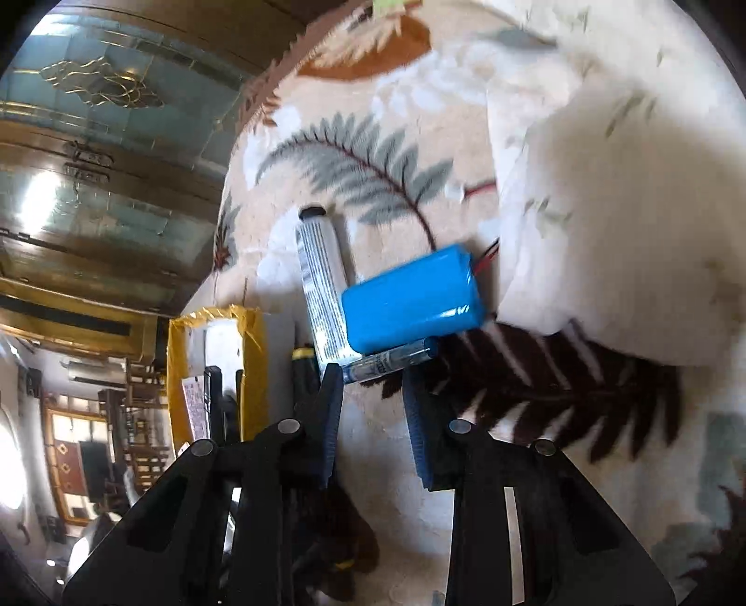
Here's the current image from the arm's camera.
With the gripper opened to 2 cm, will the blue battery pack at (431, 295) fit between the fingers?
no
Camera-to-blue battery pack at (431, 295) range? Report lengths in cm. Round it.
About 11 cm from the camera.
